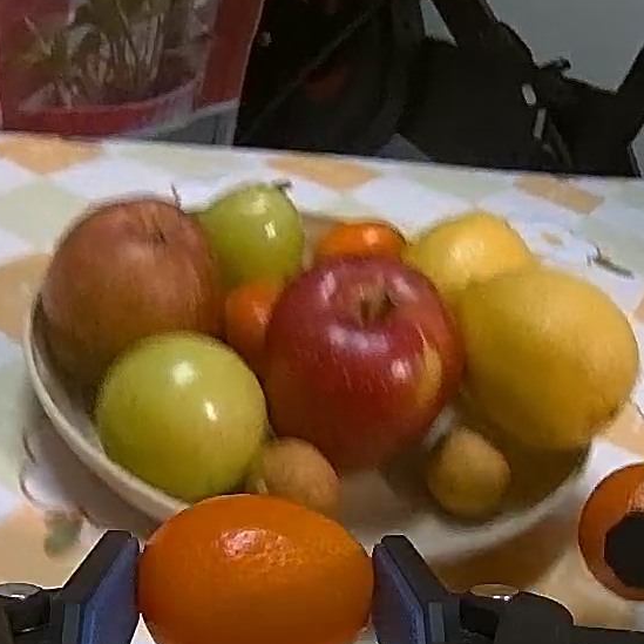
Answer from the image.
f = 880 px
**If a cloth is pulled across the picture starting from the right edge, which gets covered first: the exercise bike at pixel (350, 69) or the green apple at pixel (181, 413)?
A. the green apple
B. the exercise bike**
B.

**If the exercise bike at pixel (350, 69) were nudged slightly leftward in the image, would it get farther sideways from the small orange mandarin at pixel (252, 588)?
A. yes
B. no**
B.

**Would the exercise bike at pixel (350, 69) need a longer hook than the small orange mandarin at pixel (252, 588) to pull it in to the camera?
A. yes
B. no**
A.

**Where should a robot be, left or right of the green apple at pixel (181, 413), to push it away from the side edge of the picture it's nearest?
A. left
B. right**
A.

